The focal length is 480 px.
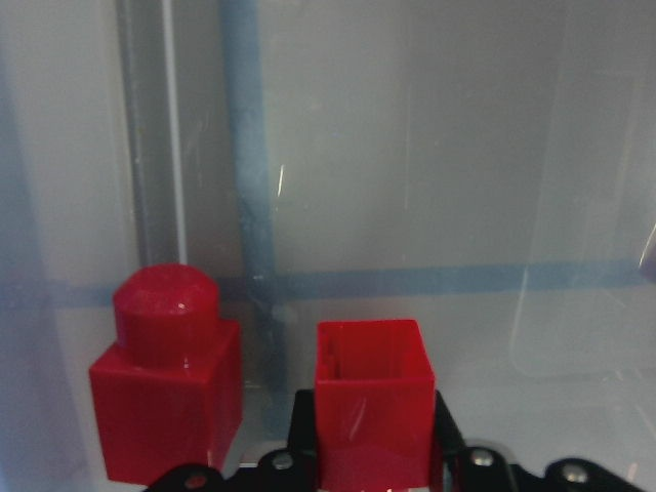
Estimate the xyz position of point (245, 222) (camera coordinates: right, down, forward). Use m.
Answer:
(-0.026, -0.008, 0.143)

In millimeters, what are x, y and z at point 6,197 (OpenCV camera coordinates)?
(-94, -15, 137)

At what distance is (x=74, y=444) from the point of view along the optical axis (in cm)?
16.9

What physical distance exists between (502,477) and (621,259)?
89mm

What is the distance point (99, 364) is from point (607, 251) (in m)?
0.153

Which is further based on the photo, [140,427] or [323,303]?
[323,303]

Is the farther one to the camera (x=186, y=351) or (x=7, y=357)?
(x=7, y=357)

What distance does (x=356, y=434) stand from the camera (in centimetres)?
11.9

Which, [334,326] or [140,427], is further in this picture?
[334,326]

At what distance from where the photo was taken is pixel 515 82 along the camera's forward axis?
133 millimetres

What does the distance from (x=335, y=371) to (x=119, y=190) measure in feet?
0.270

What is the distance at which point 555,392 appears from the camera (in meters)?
0.170

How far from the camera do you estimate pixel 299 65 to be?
0.423 feet

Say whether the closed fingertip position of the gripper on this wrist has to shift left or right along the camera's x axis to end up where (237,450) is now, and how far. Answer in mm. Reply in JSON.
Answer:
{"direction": "left", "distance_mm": 46}

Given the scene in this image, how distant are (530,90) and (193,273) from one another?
0.350 ft

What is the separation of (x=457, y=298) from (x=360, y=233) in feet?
0.130

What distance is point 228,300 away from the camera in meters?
0.152

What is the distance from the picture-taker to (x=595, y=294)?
0.515 feet

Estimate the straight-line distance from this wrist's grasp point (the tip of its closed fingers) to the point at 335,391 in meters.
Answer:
0.050

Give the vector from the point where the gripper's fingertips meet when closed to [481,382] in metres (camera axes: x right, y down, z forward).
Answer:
(0.040, -0.010, 0.007)

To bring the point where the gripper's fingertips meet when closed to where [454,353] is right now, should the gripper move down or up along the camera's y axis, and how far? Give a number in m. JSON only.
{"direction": "up", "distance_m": 0.022}

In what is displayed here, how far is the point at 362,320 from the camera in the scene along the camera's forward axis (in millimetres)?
142

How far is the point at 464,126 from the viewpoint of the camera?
137 mm

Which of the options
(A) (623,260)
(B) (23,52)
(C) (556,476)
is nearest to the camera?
(C) (556,476)

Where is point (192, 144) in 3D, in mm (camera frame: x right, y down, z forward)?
(-39, -30, 135)

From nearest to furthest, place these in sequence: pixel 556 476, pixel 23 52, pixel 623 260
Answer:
pixel 556 476
pixel 23 52
pixel 623 260

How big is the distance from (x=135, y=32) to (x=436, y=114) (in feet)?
0.276
